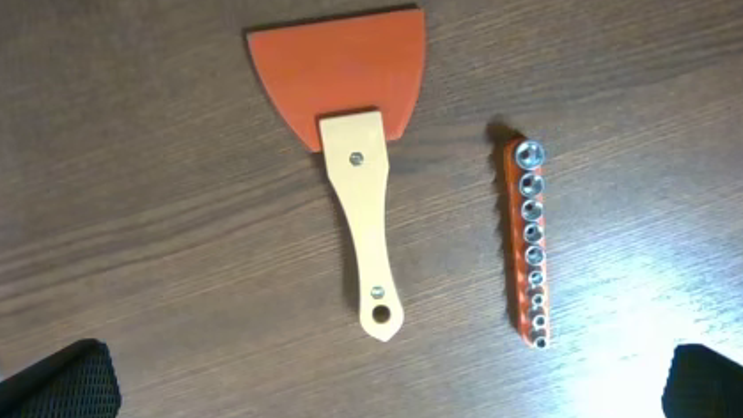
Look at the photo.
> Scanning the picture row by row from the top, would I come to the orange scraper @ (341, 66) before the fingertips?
yes
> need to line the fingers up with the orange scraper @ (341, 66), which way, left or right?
left
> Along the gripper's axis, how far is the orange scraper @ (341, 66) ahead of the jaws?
approx. 239 mm
